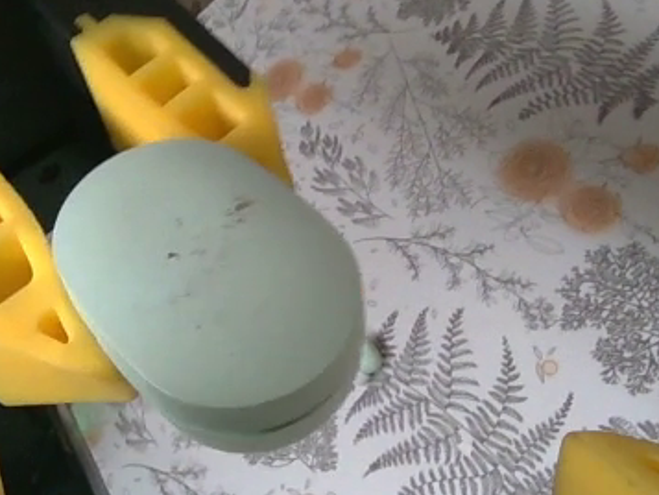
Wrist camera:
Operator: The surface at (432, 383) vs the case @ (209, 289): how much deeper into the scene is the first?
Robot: Approx. 28.6 centimeters.
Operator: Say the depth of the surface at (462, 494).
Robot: Approx. 36.5 centimeters.
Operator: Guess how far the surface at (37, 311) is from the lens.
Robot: Approx. 12.3 centimeters.
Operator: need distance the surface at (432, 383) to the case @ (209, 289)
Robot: Approx. 30.2 centimeters.
